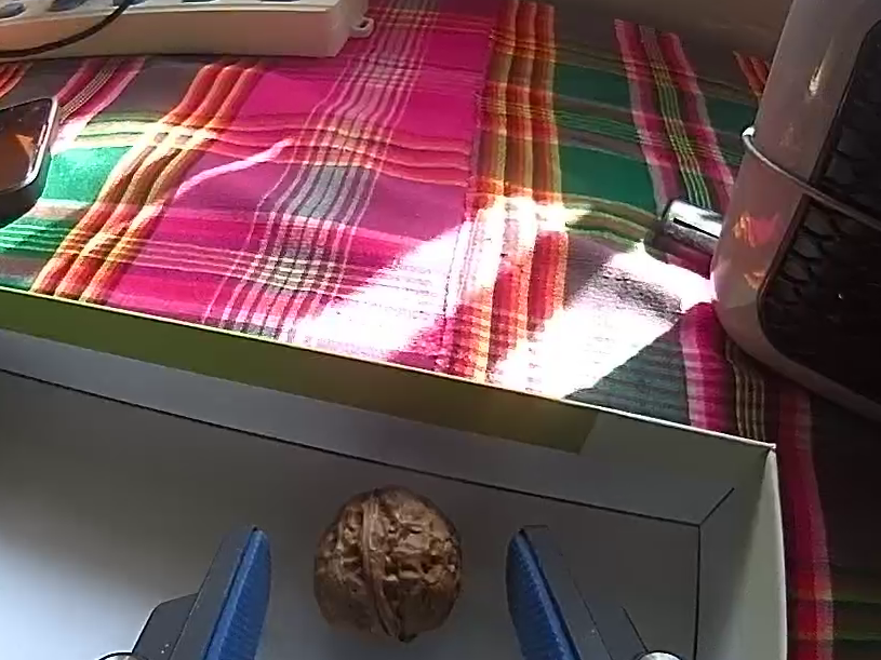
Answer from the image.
Operator: How much is the width of the walnut in centimetres?
Robot: 2.7
Operator: Does the box or the walnut sit farther from the camera?
Robot: box
